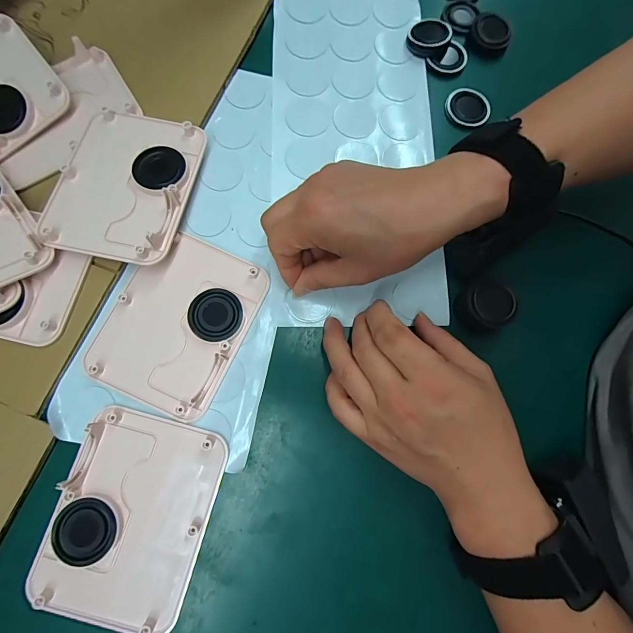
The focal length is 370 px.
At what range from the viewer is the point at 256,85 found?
328mm

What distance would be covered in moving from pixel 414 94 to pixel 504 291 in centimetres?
20.2

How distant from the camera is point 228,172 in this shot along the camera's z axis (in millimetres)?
307

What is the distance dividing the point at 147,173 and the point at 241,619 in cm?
31.8

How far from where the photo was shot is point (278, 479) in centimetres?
25.8

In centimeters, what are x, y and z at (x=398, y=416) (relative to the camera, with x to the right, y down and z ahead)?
(4.9, 6.1, 22.2)

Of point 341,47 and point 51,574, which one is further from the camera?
point 341,47

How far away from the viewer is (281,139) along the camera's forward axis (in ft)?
1.038

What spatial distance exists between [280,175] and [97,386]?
217 millimetres

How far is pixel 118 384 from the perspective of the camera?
0.262 metres

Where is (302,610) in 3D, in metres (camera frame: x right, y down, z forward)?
(-0.009, 0.195, 0.243)

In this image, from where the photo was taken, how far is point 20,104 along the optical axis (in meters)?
0.291

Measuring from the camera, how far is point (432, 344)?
0.257 meters

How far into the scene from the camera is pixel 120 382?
0.862ft

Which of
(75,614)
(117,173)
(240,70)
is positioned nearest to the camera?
(75,614)

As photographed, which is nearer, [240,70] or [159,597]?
[159,597]

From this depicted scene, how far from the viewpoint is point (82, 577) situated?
23.3cm

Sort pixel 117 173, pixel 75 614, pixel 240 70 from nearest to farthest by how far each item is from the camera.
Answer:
pixel 75 614
pixel 117 173
pixel 240 70

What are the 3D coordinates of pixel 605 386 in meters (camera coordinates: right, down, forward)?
(0.212, 0.051, 0.269)

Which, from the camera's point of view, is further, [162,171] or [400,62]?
[400,62]

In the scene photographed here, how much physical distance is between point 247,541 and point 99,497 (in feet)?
0.332

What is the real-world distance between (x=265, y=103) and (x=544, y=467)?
1.190 feet

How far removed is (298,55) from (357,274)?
23.5 cm
